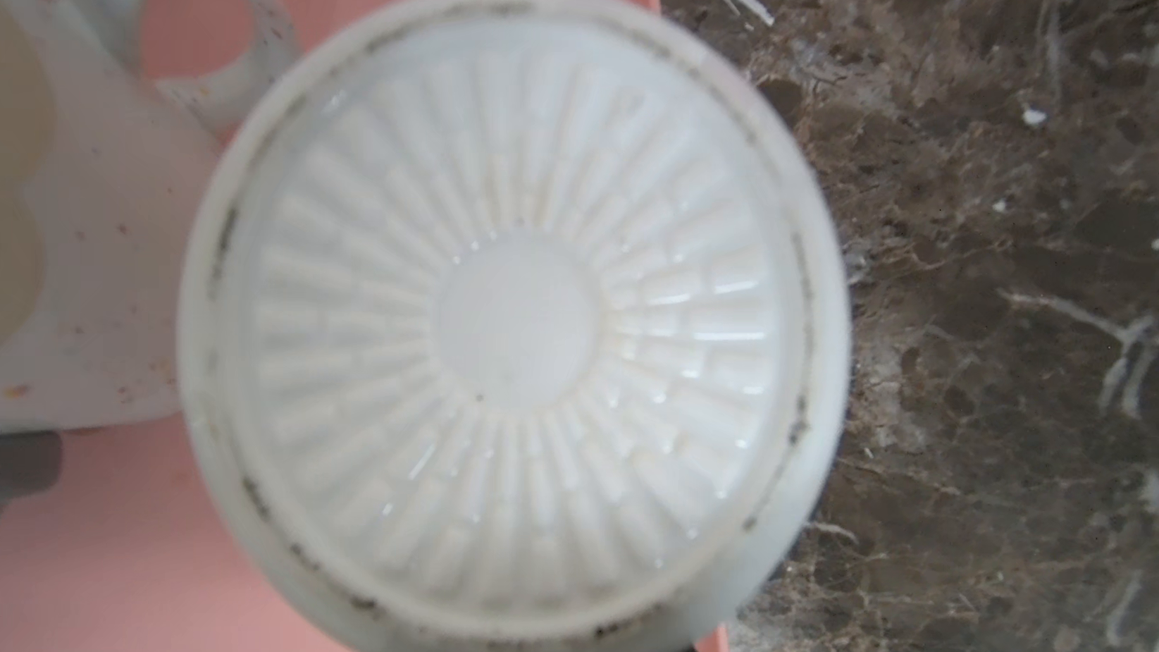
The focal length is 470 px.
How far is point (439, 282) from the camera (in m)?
0.066
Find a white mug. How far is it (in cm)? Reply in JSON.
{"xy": [513, 331], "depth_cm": 6.6}
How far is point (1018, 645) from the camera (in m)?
0.150
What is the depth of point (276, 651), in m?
0.140
